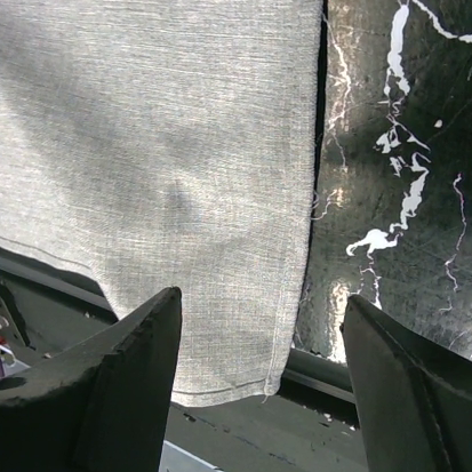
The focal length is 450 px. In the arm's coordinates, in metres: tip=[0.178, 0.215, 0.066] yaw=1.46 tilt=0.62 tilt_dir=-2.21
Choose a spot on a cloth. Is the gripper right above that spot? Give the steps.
Cloth: pixel (104, 122)
Where the gripper would land: (327, 229)
Error right in the picture ≈ -0.110 m
Error up in the picture ≈ 0.032 m
Picture right, in the arm's axes = (cos(yaw), sin(yaw)) = (cos(1.46), sin(1.46)) = (0.111, 0.994)
Picture up, in the arm's axes = (-sin(yaw), cos(yaw)) = (-0.994, 0.111)
Move = error right * picture right + error up * picture up = -0.110 * (0.111, 0.994) + 0.032 * (-0.994, 0.111) = (-0.044, -0.106) m
New position = tip + move = (0.178, 0.215) + (-0.044, -0.106) = (0.134, 0.109) m
Length of the move = sqrt((-0.044)^2 + (-0.106)^2) = 0.115 m
Lined up (within 0.02 m)? 0.115 >= 0.02, so no
